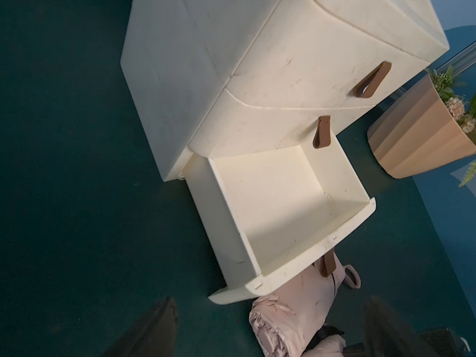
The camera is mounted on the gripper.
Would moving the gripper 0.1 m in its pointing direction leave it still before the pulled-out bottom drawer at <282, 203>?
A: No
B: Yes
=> B
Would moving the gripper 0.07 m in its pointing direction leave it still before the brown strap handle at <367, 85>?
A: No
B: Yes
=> B
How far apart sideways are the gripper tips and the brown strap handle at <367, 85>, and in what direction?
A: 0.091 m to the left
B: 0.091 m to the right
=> B
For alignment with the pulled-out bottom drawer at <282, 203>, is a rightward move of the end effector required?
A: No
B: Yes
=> B
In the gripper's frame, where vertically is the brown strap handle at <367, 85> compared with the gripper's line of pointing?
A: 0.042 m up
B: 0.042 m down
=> A
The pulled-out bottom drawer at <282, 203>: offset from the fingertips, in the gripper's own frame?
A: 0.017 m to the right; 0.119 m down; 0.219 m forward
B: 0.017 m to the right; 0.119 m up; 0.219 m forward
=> A
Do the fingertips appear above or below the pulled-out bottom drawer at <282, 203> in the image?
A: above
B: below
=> B
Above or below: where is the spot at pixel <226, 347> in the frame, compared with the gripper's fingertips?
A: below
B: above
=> A
